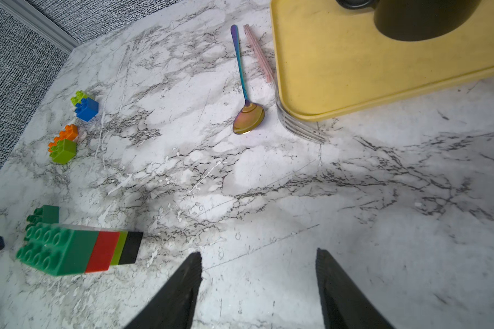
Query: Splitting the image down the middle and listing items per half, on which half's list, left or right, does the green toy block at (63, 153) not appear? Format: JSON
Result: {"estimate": "right"}
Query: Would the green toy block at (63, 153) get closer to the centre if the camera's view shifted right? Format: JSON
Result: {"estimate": "no"}
